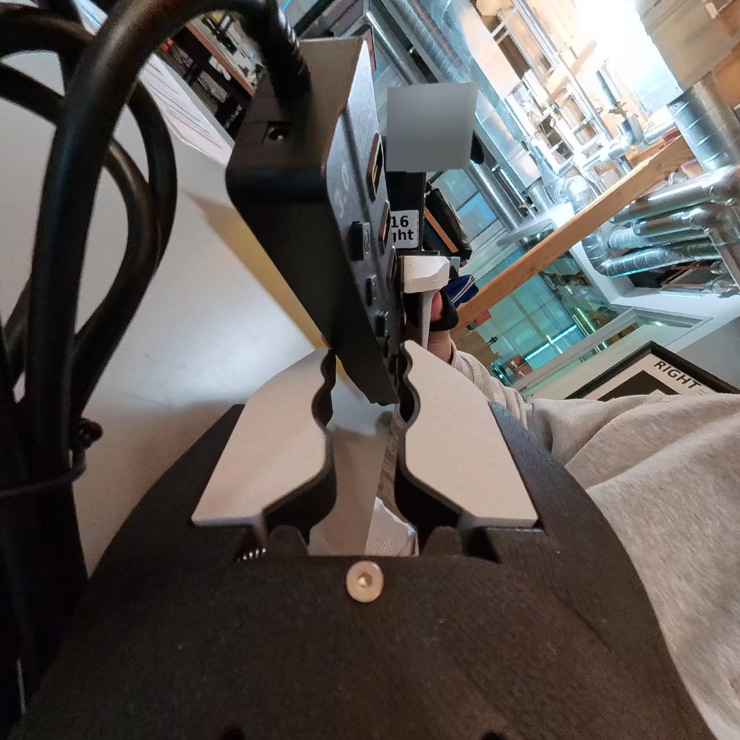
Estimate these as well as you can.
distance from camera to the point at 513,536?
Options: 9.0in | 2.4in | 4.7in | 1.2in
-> 2.4in
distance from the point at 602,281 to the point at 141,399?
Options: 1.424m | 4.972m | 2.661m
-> 4.972m
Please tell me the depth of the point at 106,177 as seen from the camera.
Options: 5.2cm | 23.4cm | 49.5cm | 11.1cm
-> 23.4cm
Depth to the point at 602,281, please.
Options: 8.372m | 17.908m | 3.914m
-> 3.914m
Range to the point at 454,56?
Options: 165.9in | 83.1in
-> 165.9in
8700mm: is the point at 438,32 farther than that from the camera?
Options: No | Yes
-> No
